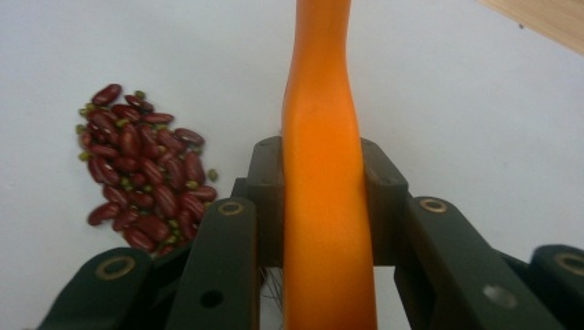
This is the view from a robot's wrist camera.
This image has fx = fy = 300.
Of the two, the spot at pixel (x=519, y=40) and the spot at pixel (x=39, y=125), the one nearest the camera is the spot at pixel (x=39, y=125).
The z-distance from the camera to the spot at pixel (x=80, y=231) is 5.1in.
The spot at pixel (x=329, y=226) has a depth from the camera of 2.8in.
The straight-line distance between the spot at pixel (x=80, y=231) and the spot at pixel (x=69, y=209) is 0.5in.
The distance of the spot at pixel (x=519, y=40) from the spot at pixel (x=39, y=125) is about 12.0in.
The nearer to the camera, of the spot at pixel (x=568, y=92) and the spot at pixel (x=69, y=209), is the spot at pixel (x=69, y=209).
